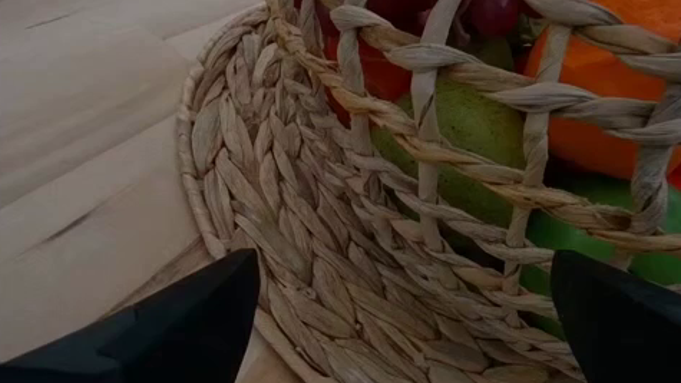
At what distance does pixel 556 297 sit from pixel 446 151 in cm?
4.6

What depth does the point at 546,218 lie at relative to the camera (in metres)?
0.141

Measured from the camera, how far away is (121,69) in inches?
10.34

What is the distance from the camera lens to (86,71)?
25.1cm

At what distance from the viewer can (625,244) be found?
112mm

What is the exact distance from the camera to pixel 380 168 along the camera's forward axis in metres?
0.155

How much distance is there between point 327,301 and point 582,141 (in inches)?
5.24

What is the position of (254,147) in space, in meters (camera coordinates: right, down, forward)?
(-0.046, -0.024, 0.258)

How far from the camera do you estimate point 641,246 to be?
0.110 metres

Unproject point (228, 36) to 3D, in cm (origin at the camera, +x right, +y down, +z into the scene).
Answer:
(-7.1, -9.9, 30.3)

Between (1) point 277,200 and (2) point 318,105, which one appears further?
(1) point 277,200

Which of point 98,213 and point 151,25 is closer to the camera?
point 98,213

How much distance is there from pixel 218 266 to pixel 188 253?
119 millimetres

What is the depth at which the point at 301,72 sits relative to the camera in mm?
177

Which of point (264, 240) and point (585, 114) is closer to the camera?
point (585, 114)

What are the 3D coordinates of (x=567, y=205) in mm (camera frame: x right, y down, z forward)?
(58, 4, 114)

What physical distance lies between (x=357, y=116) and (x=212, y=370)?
88 millimetres

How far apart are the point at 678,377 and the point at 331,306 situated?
0.161 m

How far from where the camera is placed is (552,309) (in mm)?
147

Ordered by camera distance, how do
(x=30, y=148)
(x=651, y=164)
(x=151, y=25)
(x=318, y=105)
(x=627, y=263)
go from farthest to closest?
(x=151, y=25), (x=30, y=148), (x=318, y=105), (x=627, y=263), (x=651, y=164)

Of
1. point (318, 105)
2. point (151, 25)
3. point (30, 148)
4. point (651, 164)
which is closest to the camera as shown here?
point (651, 164)

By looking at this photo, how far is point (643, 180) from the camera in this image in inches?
4.00

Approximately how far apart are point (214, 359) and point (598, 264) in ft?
0.257
